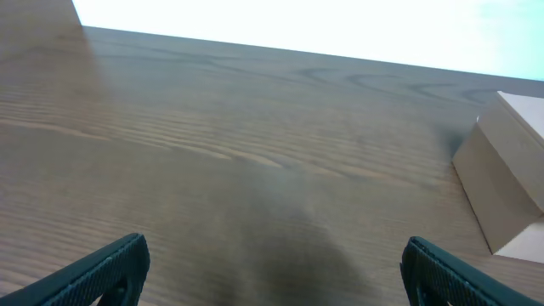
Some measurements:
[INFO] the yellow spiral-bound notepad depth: Not in view.
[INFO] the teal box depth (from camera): No teal box in this image.
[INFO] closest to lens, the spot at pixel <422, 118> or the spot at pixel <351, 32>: The spot at pixel <422, 118>.
